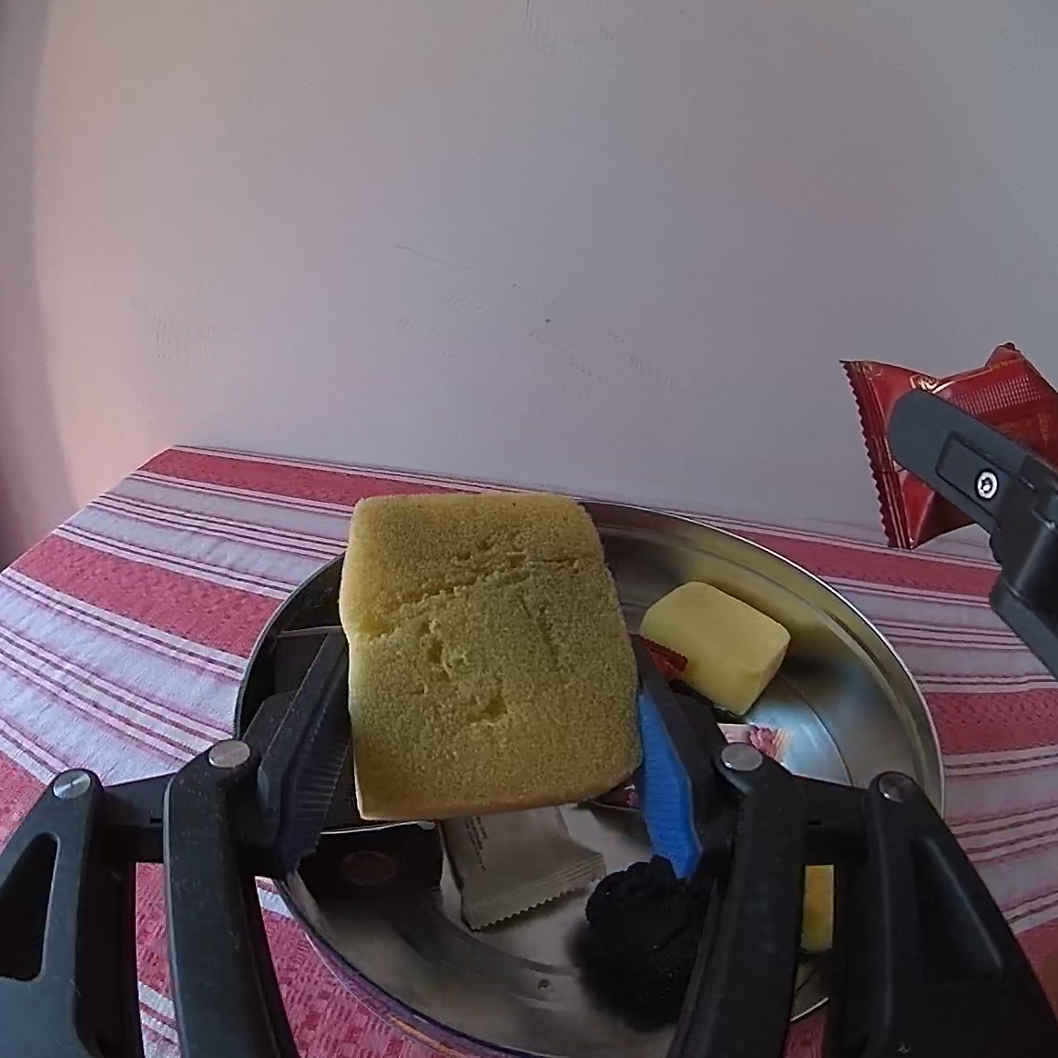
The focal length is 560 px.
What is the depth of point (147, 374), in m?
0.494
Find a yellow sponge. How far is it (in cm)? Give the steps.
Position in the image: (489, 659)
Edges: (349, 664), (628, 637)
Span in the image = sqrt((628 - 349)^2 + (664 - 637)^2) = 280 px
Physical span ≈ 5.2 cm
Distance = focal length * physical span / span in the image = 560 * 5.2 / 280 = 10.4 cm
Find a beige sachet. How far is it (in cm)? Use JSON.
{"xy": [521, 868], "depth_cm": 16.1}
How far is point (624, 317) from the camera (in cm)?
39.8
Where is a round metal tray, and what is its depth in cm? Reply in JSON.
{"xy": [905, 676], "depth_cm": 17.8}
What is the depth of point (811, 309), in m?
0.363
